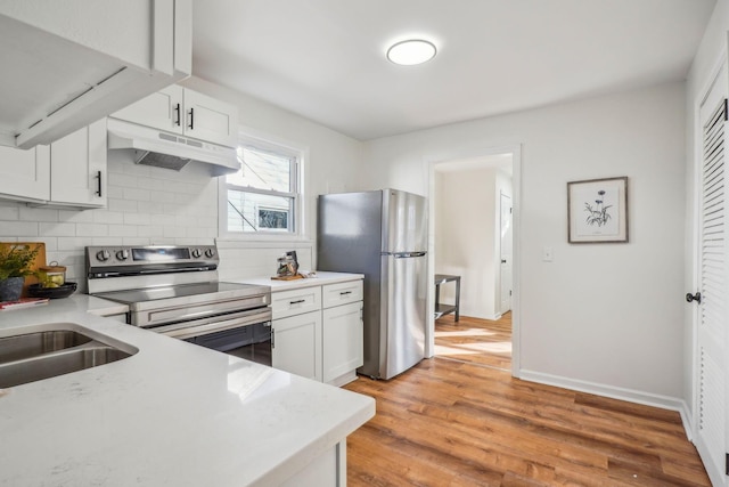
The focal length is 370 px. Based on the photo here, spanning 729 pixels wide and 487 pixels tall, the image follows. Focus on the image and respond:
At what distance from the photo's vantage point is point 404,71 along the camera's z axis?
2.55 metres

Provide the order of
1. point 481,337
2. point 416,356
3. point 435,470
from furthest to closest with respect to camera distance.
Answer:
point 481,337
point 416,356
point 435,470

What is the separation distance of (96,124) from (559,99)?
323 centimetres

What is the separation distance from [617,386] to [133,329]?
329 centimetres

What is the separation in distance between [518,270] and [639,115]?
58.5 inches

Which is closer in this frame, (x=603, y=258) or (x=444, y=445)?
(x=444, y=445)

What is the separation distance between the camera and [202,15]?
1.92 metres

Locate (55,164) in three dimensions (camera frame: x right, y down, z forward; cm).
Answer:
(-146, -37, 173)

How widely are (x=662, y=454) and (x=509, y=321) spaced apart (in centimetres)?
360

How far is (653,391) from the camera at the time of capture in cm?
272

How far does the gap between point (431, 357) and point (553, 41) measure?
9.65 feet

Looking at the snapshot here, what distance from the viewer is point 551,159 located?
3121 mm

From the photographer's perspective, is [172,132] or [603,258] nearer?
[172,132]

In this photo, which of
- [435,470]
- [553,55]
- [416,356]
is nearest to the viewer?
[435,470]

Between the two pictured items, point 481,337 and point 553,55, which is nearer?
point 553,55

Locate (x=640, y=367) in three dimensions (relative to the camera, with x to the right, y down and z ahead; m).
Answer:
(2.09, 0.94, 2.77)

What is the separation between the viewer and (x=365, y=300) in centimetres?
328

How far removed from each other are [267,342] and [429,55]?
2099 mm

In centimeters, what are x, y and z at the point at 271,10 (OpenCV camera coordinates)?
(-48, -121, 190)

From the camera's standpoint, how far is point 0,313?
1494 mm

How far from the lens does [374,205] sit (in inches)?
126

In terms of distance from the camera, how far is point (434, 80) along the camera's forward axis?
2686mm

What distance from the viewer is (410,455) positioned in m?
2.06
